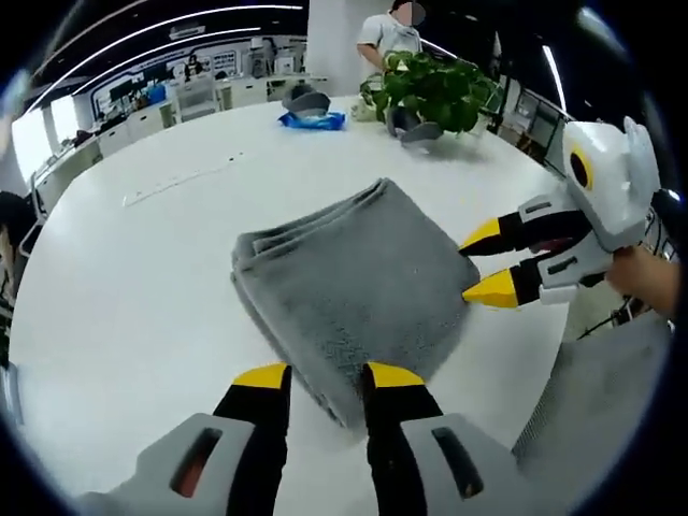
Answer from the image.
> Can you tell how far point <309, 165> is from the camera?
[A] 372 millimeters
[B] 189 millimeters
[A] 372 millimeters
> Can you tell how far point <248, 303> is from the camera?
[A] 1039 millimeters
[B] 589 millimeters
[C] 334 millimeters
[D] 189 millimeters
[D] 189 millimeters
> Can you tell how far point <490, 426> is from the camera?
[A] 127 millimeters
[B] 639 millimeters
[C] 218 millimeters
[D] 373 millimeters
[A] 127 millimeters
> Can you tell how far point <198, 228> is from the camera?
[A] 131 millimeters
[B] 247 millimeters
[B] 247 millimeters
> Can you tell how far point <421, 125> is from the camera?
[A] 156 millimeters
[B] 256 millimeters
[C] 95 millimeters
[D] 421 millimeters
[D] 421 millimeters
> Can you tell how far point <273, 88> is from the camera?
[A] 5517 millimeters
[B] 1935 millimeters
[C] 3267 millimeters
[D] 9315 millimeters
[C] 3267 millimeters
